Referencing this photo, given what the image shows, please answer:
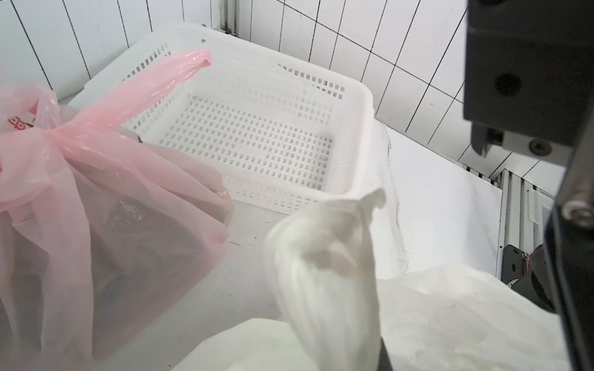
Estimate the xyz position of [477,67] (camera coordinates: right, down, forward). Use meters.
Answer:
(0.041, -0.025, 0.065)

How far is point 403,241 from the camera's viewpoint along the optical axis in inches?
19.07

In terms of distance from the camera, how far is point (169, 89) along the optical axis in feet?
0.988

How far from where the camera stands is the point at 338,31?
0.649m

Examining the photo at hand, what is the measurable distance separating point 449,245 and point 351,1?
18.45 inches

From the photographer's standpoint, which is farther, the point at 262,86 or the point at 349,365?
the point at 262,86

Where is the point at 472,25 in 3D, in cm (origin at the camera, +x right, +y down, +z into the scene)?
(3.6, -3.1, 5.8)

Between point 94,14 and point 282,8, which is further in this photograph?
point 282,8

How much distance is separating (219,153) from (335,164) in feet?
0.600

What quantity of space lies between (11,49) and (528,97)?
2.005 ft

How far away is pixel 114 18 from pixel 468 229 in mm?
675

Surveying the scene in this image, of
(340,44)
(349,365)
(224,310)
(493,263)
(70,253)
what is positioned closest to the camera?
(349,365)

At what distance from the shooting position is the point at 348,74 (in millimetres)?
697

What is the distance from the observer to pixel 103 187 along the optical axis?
0.287m

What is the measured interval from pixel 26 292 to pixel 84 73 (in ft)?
1.294

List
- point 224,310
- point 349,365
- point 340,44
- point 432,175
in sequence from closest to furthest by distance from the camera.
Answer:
point 349,365 → point 224,310 → point 432,175 → point 340,44

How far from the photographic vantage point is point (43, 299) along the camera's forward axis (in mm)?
290

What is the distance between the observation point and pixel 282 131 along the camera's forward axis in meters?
0.580

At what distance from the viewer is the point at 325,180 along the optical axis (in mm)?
513

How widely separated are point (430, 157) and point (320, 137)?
0.751ft

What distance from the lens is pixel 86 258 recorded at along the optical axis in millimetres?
278

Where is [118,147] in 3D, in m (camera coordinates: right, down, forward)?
(-0.137, -0.029, 0.279)

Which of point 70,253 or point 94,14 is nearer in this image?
point 70,253
